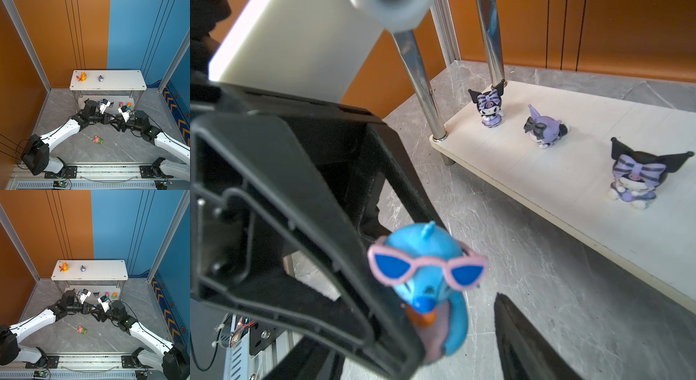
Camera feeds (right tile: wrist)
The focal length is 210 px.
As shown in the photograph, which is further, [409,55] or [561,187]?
[409,55]

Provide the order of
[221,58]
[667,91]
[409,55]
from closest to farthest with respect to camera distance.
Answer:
[221,58] < [409,55] < [667,91]

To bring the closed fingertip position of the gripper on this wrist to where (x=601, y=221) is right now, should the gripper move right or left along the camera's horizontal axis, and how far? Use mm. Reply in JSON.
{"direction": "right", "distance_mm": 167}

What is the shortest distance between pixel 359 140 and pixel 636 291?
30.6cm

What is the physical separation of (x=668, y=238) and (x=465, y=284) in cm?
24.3

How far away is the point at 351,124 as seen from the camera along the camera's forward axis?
0.09 metres

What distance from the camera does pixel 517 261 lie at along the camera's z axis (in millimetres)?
296

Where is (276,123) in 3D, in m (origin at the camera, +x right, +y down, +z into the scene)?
(-0.050, -0.019, 0.059)

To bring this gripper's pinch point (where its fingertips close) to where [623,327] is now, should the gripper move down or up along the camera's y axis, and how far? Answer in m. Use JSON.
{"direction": "down", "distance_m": 0.078}

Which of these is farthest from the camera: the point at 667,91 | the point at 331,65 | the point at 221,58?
the point at 667,91

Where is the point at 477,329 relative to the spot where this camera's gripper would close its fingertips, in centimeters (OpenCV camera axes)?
(5.0, 10.7, 16.8)

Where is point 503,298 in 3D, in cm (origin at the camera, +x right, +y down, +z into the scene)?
(2.4, 4.2, 9.2)

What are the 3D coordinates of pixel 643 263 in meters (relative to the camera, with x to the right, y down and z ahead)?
(0.169, 0.059, 0.202)

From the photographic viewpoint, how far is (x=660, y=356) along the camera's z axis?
0.707ft

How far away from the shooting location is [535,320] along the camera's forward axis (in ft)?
0.83

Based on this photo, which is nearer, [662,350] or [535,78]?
[662,350]

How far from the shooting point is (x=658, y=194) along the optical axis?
230 millimetres

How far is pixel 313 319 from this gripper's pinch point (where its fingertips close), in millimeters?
45

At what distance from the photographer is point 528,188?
0.28m

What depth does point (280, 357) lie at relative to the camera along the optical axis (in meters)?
0.31

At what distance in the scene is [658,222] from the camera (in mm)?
216

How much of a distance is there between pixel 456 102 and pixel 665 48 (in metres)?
0.39

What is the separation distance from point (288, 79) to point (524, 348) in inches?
4.82

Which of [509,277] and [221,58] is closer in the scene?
[221,58]

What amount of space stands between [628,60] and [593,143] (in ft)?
0.97

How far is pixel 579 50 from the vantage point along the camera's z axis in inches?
19.44

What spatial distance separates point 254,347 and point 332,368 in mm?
407
